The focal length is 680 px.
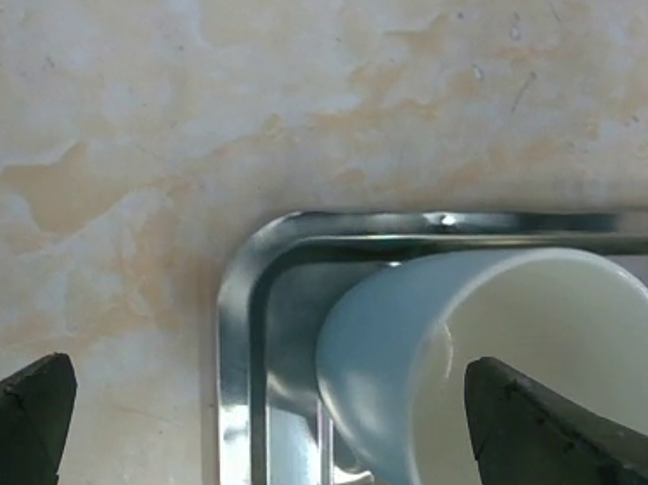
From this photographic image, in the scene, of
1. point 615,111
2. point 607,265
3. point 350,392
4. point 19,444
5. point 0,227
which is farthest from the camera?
point 615,111

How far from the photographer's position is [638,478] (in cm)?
8.3

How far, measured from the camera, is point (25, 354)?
0.224 meters

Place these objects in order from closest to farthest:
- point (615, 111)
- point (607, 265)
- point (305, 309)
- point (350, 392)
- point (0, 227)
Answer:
point (607, 265) < point (350, 392) < point (0, 227) < point (305, 309) < point (615, 111)

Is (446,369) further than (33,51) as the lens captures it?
Yes

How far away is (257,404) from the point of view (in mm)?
245

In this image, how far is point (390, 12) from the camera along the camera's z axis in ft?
0.877

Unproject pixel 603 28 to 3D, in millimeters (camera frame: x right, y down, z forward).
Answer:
(116, -89, 298)

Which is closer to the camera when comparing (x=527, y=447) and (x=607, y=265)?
(x=527, y=447)

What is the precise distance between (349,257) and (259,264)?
0.120ft

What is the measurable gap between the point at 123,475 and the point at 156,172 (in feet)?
0.361

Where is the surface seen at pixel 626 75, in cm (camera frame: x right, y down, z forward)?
(12.7, -7.0, 30.2)

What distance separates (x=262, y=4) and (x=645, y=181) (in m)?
0.181

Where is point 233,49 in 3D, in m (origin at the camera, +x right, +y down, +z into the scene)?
(-0.033, -0.070, 0.248)

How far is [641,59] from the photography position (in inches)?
12.00

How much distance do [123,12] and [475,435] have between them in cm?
18.2

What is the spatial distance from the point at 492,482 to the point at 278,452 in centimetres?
13.3

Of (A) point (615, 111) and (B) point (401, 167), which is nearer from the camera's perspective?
(B) point (401, 167)

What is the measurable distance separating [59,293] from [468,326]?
0.148m

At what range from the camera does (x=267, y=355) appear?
24.9 centimetres

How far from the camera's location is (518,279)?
185 millimetres

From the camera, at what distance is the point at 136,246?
0.236m

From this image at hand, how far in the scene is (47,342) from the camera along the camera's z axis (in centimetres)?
22.6
